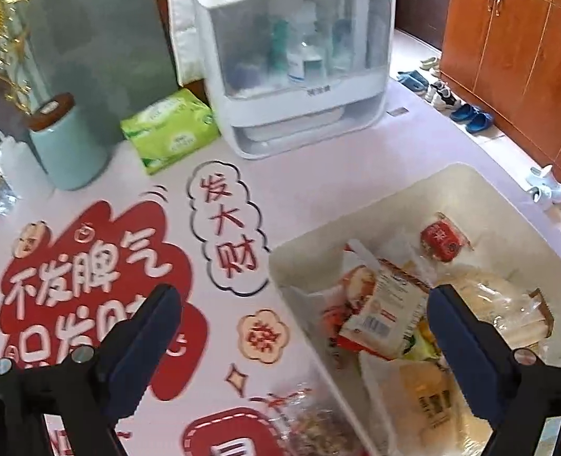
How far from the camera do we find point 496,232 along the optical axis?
0.296 meters

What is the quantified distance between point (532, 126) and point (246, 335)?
183.5 centimetres

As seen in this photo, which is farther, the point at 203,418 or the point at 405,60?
the point at 405,60

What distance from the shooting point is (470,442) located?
16.9 cm

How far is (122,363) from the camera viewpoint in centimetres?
7.2

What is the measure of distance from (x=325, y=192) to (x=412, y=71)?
196.0 centimetres

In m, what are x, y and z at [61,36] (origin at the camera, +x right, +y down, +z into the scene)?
(-0.367, -0.298, 0.370)

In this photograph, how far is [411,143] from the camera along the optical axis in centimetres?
45.8

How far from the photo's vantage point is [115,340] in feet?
0.256

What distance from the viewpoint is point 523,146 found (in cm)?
142.4

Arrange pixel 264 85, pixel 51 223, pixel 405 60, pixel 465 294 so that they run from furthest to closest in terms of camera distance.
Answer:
pixel 405 60, pixel 51 223, pixel 264 85, pixel 465 294

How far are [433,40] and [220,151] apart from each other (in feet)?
8.913

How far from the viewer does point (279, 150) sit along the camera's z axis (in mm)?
461

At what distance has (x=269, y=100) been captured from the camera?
1.209 feet

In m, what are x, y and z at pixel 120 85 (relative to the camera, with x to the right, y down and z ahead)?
(-0.289, -0.244, 0.485)

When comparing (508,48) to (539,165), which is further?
(539,165)

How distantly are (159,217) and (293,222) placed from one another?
0.178 meters

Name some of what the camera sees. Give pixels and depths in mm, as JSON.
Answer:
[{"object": "tabletop", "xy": [329, 179], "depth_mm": 428}]
